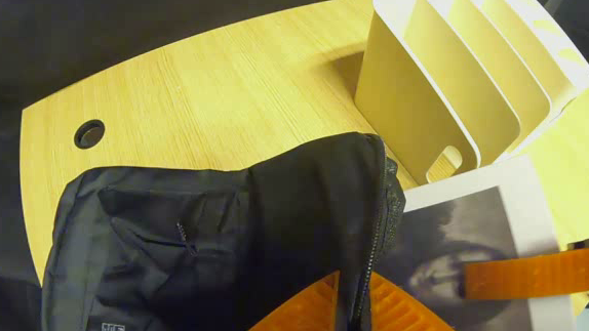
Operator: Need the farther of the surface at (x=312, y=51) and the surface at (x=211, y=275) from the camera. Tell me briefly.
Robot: My answer is the surface at (x=312, y=51).
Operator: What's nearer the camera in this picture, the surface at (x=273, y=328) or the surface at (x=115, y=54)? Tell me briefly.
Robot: Should be the surface at (x=273, y=328).
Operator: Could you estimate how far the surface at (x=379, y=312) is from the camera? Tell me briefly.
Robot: About 0.105 m from the camera.
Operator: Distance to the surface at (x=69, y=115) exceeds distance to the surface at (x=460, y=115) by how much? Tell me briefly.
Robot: It's 0.077 m farther away.
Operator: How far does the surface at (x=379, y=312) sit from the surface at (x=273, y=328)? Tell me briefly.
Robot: About 0.038 m apart.
